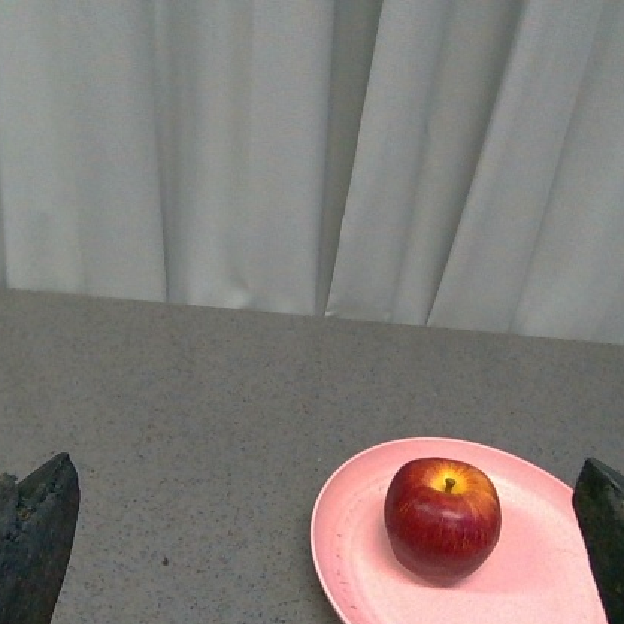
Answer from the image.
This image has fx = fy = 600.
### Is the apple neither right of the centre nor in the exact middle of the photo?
no

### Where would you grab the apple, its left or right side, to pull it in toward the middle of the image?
left

